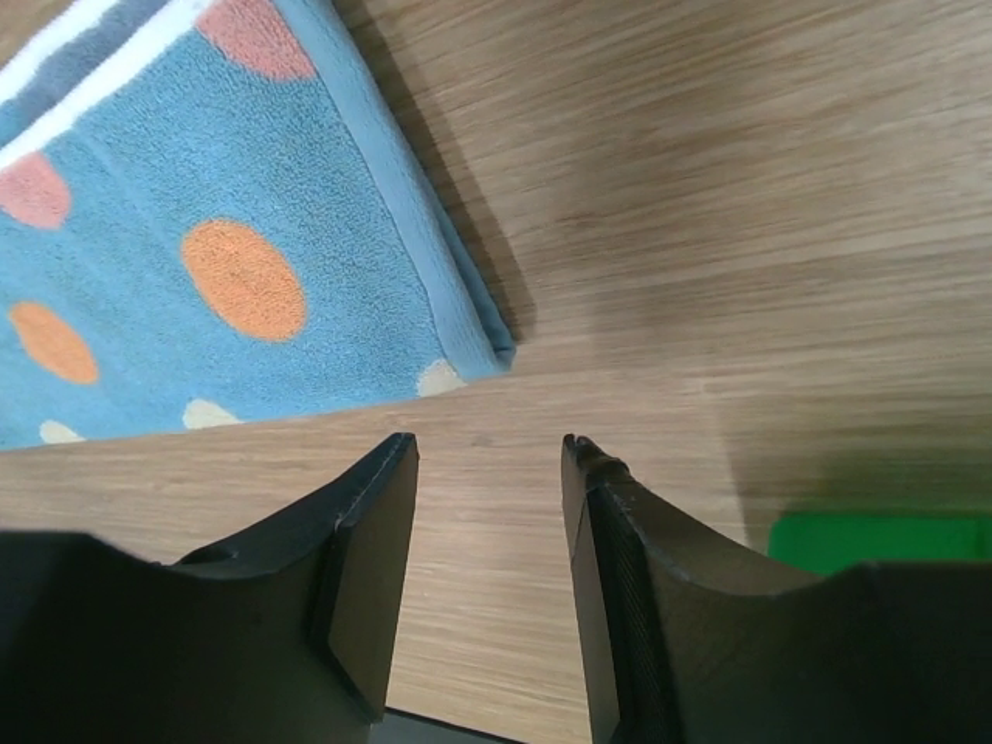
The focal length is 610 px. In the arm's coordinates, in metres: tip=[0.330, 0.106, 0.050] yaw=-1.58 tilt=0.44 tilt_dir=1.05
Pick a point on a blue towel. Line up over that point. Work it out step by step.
Blue towel: pixel (233, 248)
Going straight down, the gripper lands at: (539, 357)
Offset right in the image ≈ -0.104 m
Offset up in the image ≈ 0.017 m
Image right, in the arm's axes = (cos(yaw), sin(yaw)) = (cos(-1.58), sin(-1.58)) = (-0.009, -1.000)
Image up, in the arm's axes = (-sin(yaw), cos(yaw)) = (1.000, -0.009)
Move = offset right · image right + offset up · image up = -0.104 · (-0.009, -1.000) + 0.017 · (1.000, -0.009) = (0.018, 0.104) m
New position = tip + move = (0.330, 0.106) + (0.018, 0.104) = (0.348, 0.210) m
Distance to move = √(0.018² + 0.104²) = 0.106 m
Lined up before moving (within 0.02 m)? 0.106 ≥ 0.02, so no
